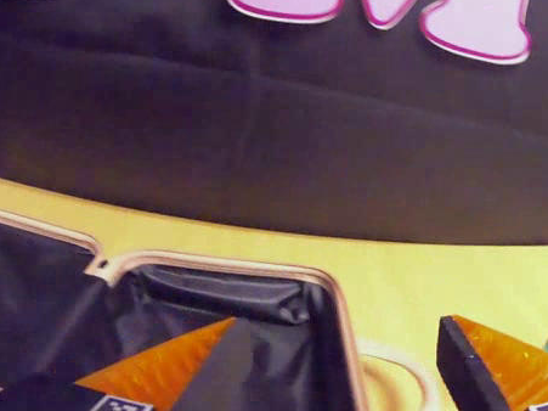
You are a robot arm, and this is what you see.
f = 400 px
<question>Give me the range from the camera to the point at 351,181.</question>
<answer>487 millimetres</answer>
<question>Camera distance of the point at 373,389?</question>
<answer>325 millimetres</answer>
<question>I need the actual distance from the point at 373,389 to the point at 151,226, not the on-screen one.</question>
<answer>382 millimetres</answer>
